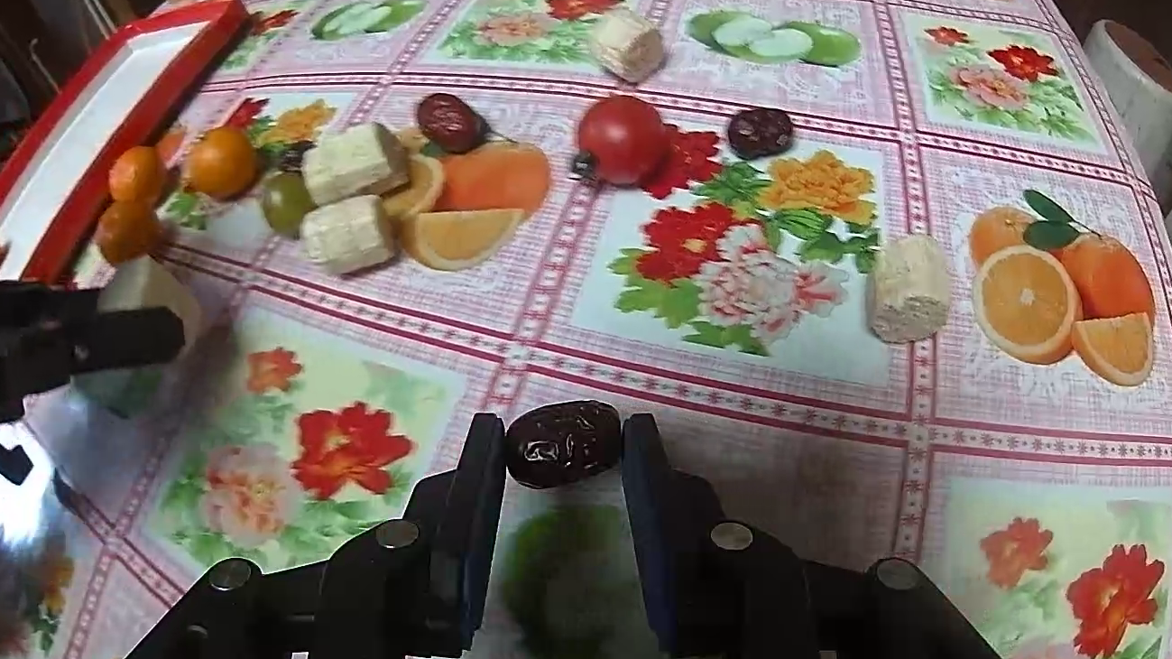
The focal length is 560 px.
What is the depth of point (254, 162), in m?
0.231
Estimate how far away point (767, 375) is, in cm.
15.0
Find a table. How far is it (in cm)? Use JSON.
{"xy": [742, 318], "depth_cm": 16.1}
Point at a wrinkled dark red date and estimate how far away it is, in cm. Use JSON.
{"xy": [564, 446], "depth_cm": 11.1}
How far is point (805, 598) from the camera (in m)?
0.060
